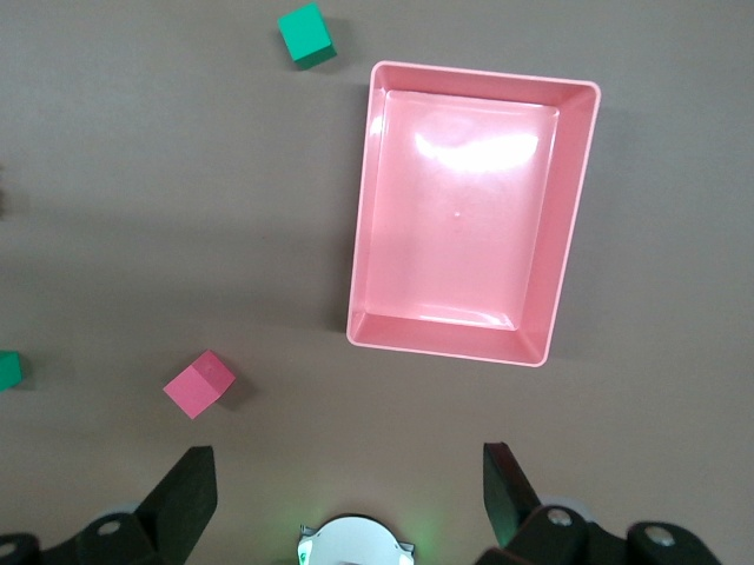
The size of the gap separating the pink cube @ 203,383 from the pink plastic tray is 209 mm.
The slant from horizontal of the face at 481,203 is 0 deg.
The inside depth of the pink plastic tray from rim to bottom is 90 mm.
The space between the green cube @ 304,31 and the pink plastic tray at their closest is 61 mm.
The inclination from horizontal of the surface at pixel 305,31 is 1 deg.
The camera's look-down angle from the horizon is 76 deg.
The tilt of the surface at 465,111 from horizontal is 1 deg.
